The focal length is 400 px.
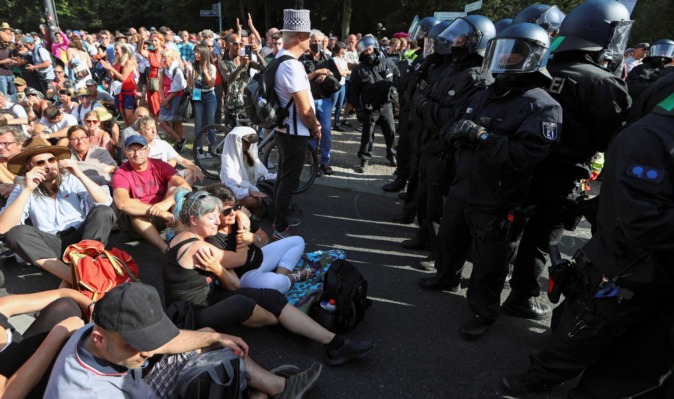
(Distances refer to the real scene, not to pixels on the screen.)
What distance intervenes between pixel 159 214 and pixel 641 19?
19.1m

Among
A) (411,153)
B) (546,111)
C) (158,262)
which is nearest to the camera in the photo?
(546,111)

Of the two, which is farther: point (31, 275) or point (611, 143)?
point (31, 275)

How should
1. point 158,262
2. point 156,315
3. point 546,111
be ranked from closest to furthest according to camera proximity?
point 156,315 < point 546,111 < point 158,262

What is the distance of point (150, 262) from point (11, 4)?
33.2 m

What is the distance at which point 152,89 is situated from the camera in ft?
25.9

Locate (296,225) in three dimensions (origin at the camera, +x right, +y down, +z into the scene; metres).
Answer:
(-0.48, 0.31, 4.73)

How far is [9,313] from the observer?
7.76 ft

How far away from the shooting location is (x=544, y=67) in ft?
8.74

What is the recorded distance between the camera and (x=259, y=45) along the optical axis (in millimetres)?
9305

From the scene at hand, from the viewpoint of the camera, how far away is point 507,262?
283 cm

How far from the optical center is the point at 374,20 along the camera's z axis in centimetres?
2598

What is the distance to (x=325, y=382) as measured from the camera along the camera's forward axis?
2.60 metres

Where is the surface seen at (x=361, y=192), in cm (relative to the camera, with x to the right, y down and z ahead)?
(36, -10, 591)

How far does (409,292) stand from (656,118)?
2.28 metres

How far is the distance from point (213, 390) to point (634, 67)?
7519 mm

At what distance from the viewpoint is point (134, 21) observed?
106 feet

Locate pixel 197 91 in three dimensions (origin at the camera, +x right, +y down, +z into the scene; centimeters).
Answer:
(-243, -187, 696)

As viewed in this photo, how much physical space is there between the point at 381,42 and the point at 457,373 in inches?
459

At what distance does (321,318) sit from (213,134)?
15.3 ft

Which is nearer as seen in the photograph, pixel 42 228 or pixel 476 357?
pixel 476 357

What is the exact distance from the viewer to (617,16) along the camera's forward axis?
2775mm

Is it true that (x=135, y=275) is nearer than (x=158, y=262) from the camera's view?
Yes
